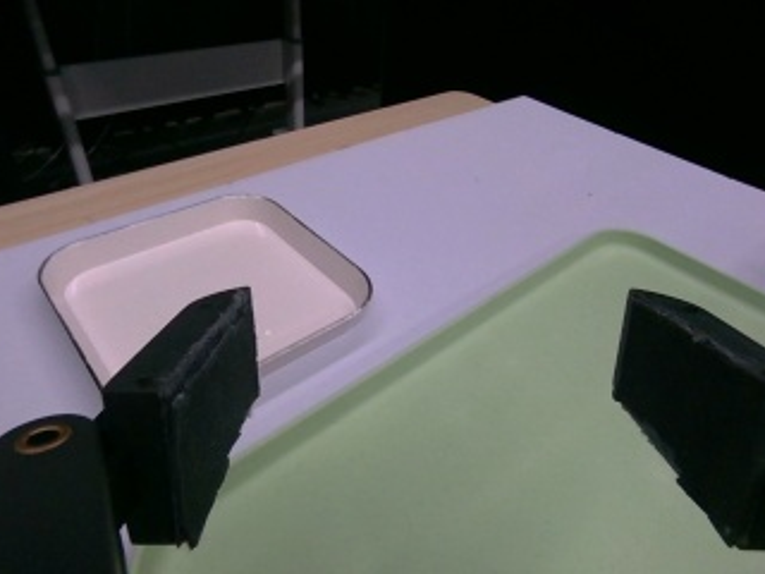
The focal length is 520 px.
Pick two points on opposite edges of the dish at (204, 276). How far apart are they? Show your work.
Actual size ≈ 15.7 cm
Opposite edges: (72, 338), (341, 253)
Apparent size = √((341 - 72)² + (338 - 253)²) = 282 px
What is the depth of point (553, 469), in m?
0.239
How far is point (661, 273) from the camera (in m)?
0.369
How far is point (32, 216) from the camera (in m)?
0.397
